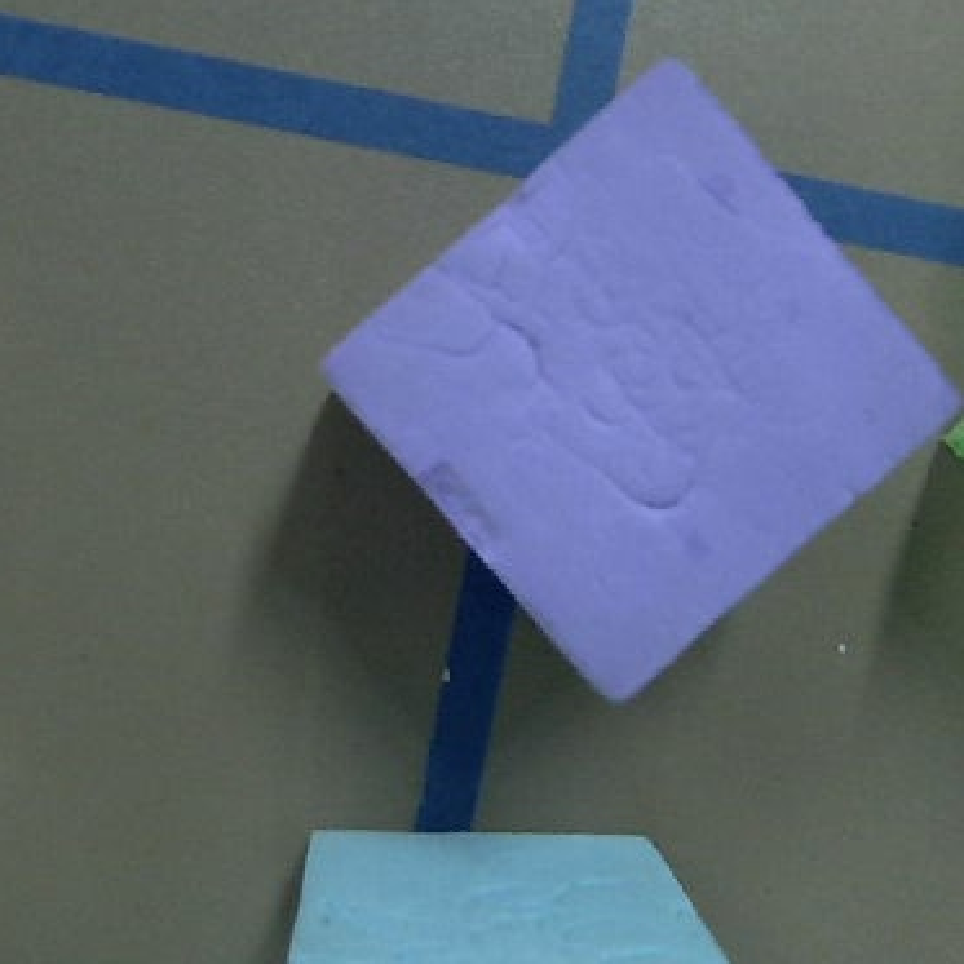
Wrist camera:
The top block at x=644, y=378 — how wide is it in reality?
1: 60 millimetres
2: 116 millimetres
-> 1: 60 millimetres
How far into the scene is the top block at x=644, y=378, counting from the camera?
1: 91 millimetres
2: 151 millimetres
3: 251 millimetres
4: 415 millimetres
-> 2: 151 millimetres
